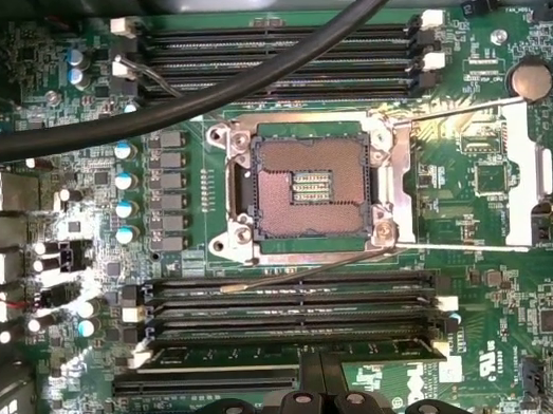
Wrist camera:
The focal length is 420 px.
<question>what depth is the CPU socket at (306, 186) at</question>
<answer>Estimated at 21.0 centimetres.</answer>
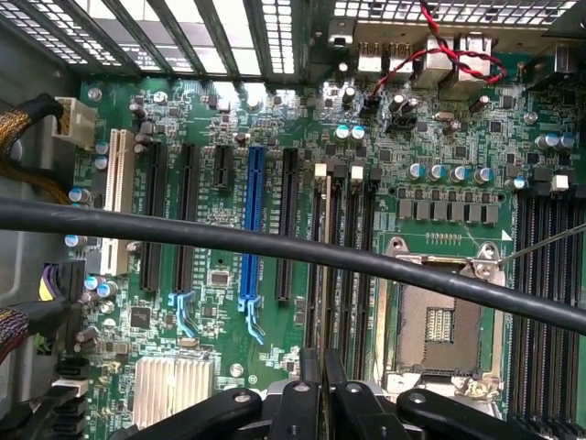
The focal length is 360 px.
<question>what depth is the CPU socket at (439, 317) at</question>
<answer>Estimated at 21.7 centimetres.</answer>
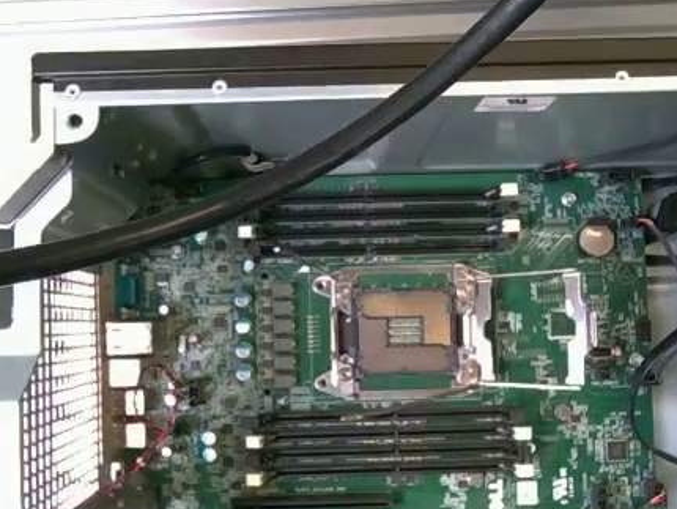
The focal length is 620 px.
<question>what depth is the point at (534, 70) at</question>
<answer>Estimated at 21.8 centimetres.</answer>
